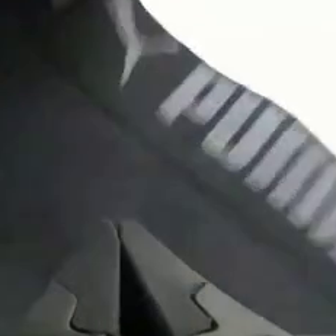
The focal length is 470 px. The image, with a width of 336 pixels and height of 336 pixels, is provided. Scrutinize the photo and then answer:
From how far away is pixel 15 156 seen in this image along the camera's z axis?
16.0cm

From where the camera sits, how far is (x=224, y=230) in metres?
0.166

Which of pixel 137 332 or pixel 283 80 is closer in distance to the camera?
pixel 137 332

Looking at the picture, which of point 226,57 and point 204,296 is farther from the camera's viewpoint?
point 226,57

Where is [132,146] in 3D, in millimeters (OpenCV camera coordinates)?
(-13, -8, 167)

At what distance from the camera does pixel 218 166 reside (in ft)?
0.557

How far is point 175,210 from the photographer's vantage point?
163mm

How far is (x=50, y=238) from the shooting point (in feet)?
0.501

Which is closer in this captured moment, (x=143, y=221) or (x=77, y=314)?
(x=77, y=314)

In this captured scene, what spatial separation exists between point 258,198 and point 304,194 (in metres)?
0.016

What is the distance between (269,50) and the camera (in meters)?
0.181

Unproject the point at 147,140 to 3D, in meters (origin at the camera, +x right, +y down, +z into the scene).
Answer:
(-0.008, -0.010, 0.168)

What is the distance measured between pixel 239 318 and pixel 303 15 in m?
0.147

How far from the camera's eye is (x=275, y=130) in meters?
0.176

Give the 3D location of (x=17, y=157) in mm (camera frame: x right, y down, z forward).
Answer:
(-53, -4, 160)

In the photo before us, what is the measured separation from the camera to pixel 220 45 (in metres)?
0.178

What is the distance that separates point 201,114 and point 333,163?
48 mm

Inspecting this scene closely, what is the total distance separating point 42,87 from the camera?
6.62 inches

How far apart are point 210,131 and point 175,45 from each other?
0.034 m

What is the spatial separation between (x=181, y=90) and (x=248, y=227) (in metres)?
0.052
